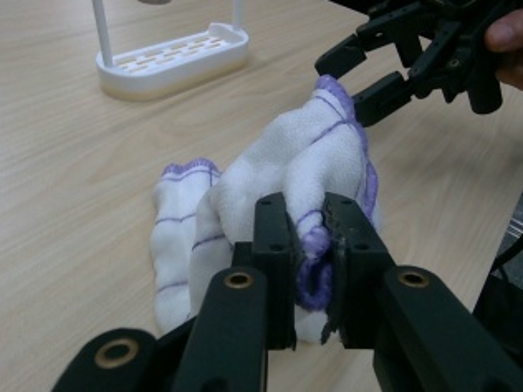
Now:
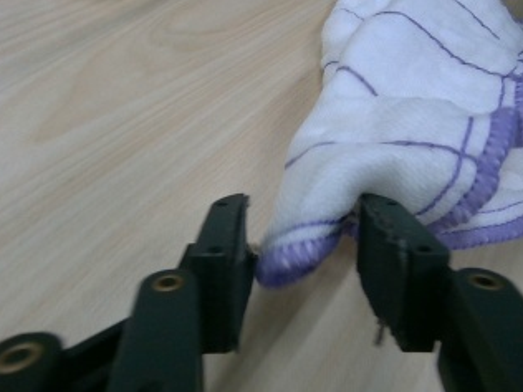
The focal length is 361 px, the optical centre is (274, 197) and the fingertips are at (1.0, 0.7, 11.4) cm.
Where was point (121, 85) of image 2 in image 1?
[141, 154]
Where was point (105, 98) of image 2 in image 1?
[130, 161]
